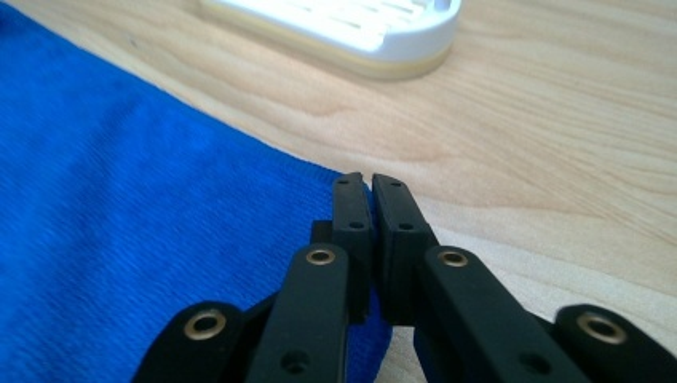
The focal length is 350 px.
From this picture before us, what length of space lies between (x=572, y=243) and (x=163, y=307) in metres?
0.139

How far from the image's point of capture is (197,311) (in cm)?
5.9

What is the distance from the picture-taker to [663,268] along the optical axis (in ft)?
0.382

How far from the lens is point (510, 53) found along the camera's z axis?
18.2cm

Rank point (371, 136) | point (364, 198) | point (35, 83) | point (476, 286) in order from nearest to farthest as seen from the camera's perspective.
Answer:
point (476, 286) → point (364, 198) → point (371, 136) → point (35, 83)

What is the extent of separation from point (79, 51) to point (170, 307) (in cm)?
17.3

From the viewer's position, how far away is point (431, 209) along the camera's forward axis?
0.132 metres

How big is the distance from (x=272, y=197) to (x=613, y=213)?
129 mm

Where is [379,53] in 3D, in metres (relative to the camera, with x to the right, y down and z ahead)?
(0.019, -0.065, 0.163)

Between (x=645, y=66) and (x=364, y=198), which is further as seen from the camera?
(x=645, y=66)

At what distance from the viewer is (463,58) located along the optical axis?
18.1cm

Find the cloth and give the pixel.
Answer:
(146, 224)

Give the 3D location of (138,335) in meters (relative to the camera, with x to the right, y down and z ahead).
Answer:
(-0.059, 0.043, 0.102)

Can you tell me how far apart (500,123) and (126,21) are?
22.7 cm

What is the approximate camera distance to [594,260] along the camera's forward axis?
119 millimetres

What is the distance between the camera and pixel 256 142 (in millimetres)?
152

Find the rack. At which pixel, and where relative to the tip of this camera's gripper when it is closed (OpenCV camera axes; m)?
[352,26], offset (-0.002, -0.090, 0.062)

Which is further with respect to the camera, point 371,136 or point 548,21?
point 548,21

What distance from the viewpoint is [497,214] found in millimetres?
130
